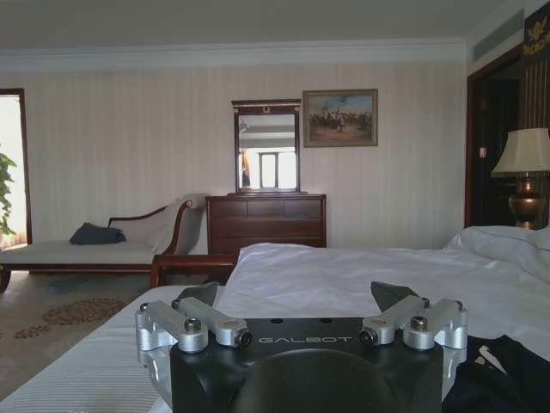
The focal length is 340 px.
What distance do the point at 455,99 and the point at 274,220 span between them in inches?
90.66

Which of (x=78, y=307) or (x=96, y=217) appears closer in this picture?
(x=78, y=307)

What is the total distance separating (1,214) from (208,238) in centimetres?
326.6

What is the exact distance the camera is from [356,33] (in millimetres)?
3347

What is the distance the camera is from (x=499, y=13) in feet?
9.548

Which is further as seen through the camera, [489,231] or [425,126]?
[425,126]

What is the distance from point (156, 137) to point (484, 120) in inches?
133.41

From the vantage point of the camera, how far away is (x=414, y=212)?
11.868 ft

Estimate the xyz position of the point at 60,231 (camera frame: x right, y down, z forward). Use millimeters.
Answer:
(-2389, 215, 3717)

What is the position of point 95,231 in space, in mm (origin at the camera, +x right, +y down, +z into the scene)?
(-1818, 196, 3389)

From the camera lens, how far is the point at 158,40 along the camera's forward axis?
11.101 feet

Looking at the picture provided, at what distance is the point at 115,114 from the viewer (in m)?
3.628

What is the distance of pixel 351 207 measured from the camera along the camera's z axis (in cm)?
363.4

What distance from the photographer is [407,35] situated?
133.58 inches

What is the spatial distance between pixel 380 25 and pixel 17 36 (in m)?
3.485

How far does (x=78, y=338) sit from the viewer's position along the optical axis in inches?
83.34

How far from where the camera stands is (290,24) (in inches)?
123.06

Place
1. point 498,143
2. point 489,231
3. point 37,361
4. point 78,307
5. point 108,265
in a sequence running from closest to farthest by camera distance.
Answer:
point 489,231 → point 37,361 → point 78,307 → point 108,265 → point 498,143

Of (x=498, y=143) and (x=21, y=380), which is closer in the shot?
(x=21, y=380)

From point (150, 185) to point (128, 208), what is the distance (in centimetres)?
35.7

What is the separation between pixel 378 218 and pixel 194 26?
2636mm

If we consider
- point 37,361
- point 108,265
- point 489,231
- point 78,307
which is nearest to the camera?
point 489,231

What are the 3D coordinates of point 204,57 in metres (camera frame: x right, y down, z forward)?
(-0.759, -1.643, 3.567)
